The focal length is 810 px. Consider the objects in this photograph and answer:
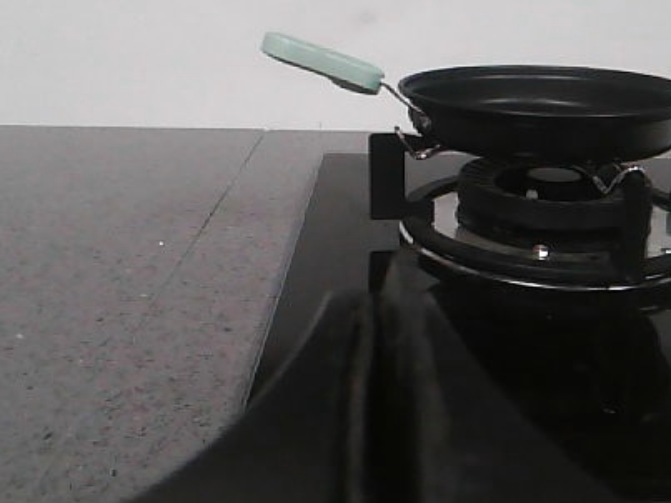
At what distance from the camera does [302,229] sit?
492 mm

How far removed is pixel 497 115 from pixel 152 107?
1.450 ft

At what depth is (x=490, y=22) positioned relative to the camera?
69.3 centimetres

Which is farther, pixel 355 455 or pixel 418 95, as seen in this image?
pixel 418 95

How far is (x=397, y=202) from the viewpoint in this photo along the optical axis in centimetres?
45.7

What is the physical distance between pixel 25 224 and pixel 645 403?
372 mm

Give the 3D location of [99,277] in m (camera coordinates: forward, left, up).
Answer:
(0.435, 0.121, -0.012)

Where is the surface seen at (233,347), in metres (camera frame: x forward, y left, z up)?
(0.362, 0.043, -0.041)

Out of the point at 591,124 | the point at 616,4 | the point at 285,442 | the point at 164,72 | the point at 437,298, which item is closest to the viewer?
the point at 285,442

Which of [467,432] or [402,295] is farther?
[402,295]

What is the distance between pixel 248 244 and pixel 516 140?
0.574ft

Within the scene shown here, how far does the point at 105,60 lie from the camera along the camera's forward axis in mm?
726

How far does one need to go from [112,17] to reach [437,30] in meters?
0.283

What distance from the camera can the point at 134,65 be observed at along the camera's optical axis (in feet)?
2.381

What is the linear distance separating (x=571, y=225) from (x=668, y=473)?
16.3 centimetres

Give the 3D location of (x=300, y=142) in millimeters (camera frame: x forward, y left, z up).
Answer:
(697, 30, 93)

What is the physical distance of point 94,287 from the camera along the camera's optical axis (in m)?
0.424

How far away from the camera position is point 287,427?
0.083m

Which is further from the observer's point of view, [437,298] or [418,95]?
[418,95]

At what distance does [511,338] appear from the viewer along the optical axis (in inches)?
14.10

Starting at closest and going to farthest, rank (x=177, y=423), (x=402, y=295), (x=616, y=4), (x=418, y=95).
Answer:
1. (x=402, y=295)
2. (x=177, y=423)
3. (x=418, y=95)
4. (x=616, y=4)

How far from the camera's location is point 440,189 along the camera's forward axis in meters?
0.503
